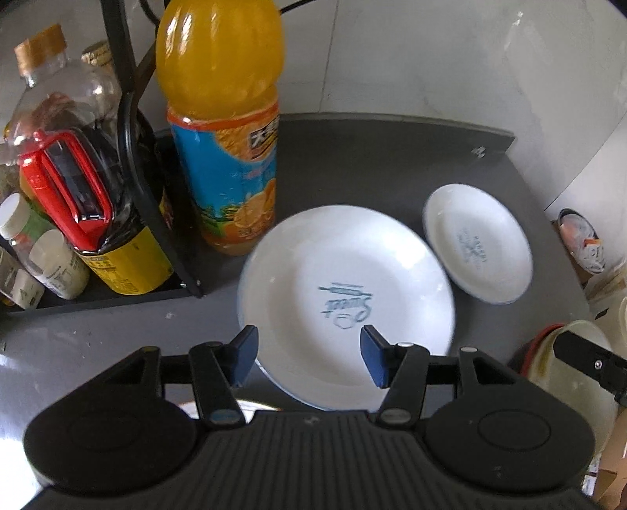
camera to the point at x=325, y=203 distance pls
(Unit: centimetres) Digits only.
34.7

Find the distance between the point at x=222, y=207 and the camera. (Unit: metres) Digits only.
0.223

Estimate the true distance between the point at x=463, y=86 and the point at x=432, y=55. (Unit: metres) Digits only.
0.091

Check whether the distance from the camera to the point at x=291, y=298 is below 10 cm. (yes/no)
no

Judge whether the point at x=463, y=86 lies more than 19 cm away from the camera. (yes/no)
yes

